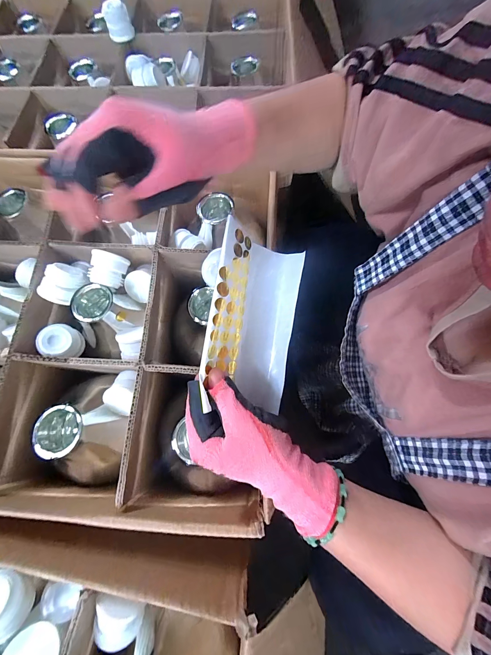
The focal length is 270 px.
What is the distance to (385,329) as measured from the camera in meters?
0.267

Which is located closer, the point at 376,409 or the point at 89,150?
the point at 89,150

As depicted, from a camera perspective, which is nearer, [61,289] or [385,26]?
[61,289]

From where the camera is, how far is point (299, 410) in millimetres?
574

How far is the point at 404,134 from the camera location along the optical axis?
220mm

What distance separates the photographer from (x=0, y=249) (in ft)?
1.155

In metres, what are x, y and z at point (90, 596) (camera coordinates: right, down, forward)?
(-0.131, 0.227, 0.224)

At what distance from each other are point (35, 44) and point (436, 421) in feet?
2.904

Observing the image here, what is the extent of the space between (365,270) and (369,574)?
264 mm

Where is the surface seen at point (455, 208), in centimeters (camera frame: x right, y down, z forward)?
(15.7, -8.9, 19.9)

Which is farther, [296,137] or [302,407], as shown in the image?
[302,407]

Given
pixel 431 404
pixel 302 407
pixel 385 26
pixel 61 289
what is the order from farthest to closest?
1. pixel 385 26
2. pixel 302 407
3. pixel 61 289
4. pixel 431 404

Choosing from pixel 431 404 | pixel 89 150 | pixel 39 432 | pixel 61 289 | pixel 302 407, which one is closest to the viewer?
pixel 89 150

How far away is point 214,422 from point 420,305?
206 millimetres

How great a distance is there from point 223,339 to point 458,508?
216 millimetres

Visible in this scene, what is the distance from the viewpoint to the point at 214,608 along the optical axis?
0.721 feet

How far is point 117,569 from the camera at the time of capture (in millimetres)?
242

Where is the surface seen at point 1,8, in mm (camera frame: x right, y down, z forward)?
(-478, -623, 519)

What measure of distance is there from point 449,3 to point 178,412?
2185 mm

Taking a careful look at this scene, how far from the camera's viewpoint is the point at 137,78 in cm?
43.7

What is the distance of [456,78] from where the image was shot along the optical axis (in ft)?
0.605

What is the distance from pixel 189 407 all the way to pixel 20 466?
10.37 inches

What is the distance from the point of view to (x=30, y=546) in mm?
251
